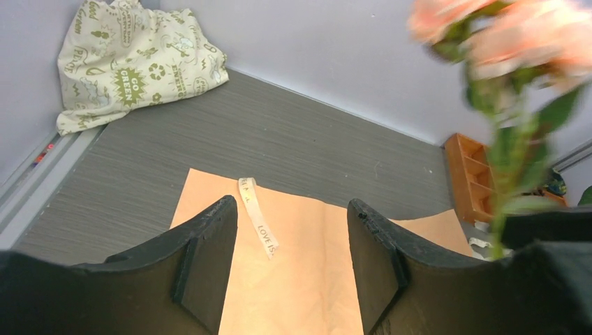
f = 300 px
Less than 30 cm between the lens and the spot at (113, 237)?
nope
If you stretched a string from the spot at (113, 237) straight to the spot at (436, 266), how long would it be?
The segment joining the spot at (113, 237) and the spot at (436, 266) has a length of 47.4 cm.
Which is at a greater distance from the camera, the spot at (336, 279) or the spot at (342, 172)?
Of the spot at (336, 279) and the spot at (342, 172), the one sitting further away is the spot at (342, 172).
